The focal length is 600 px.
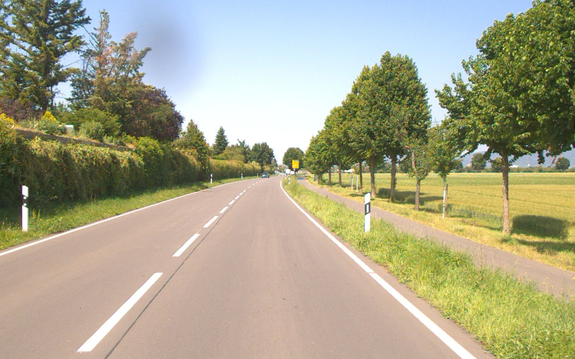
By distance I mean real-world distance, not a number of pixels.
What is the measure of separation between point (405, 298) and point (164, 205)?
20016 millimetres

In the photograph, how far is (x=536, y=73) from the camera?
1632 centimetres

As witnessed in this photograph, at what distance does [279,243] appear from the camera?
13.2 metres

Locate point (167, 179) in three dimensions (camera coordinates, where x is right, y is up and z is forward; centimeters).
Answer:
(-902, 4, 4512)

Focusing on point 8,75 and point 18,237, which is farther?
point 8,75

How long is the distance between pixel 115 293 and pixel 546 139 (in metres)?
14.2

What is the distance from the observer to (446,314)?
6.61 meters

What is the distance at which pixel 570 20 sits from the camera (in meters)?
15.9

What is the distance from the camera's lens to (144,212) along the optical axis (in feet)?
73.7

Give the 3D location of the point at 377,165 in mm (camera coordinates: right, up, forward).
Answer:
(8317, 1244, 56340)

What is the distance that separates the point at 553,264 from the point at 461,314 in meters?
10.2

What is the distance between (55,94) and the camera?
39.5 meters

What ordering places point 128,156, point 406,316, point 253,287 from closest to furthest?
point 406,316 < point 253,287 < point 128,156

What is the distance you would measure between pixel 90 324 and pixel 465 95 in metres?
21.3

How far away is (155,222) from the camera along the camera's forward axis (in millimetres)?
18138

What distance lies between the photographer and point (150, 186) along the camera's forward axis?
38.1 metres

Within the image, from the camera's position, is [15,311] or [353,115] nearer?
[15,311]

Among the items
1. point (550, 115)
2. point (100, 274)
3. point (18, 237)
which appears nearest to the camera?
point (100, 274)

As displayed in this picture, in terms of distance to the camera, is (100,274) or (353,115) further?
(353,115)

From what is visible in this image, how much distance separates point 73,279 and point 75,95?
117ft

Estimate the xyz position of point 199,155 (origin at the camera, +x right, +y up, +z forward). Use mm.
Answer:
(-10060, 2587, 68221)

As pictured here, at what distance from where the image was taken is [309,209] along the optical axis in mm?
25020

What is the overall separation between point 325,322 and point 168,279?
123 inches
